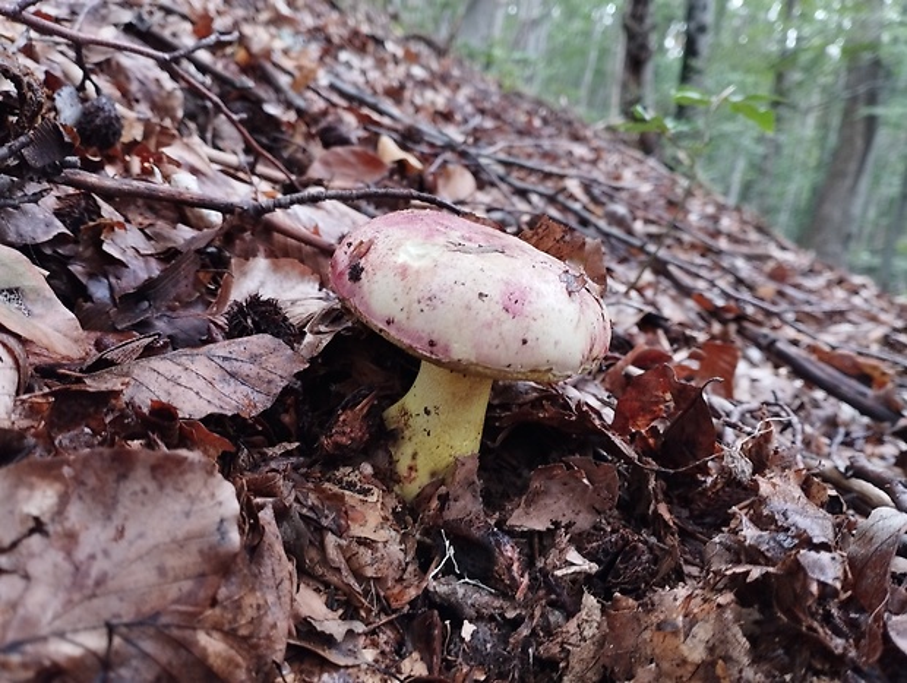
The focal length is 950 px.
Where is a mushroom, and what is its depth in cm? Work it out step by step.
Position in the image: (463, 325)
Opposite edges: (375, 220), (539, 380)
Apparent size = sqrt((539 - 375)^2 + (380 - 220)^2) = 229 px
Physical size: about 7.3 cm
Depth = focal length * physical size / apparent size = 950 * 7.3 / 229 = 30.3 cm
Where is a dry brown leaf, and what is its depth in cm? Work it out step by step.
Position in the image: (208, 376)
Opposite edges: (88, 385), (305, 364)
Apparent size = sqrt((305 - 88)^2 + (385 - 364)^2) = 218 px
Physical size: about 7.1 cm
Depth = focal length * physical size / apparent size = 950 * 7.1 / 218 = 30.9 cm
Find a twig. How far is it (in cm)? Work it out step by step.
Position in the image: (236, 205)
Opposite edges: (54, 179), (461, 211)
Apparent size = sqrt((461 - 54)^2 + (211 - 179)^2) = 408 px
Physical size: about 15.4 cm
Depth = focal length * physical size / apparent size = 950 * 15.4 / 408 = 35.9 cm
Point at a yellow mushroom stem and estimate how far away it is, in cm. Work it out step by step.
Position in the image: (436, 424)
Opposite edges: (400, 492), (464, 375)
Apparent size = sqrt((464 - 400)^2 + (492 - 375)^2) = 133 px
Physical size: about 4.7 cm
Depth = focal length * physical size / apparent size = 950 * 4.7 / 133 = 33.6 cm
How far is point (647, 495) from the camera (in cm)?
35.1
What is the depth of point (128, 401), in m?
0.292
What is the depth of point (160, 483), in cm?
25.0
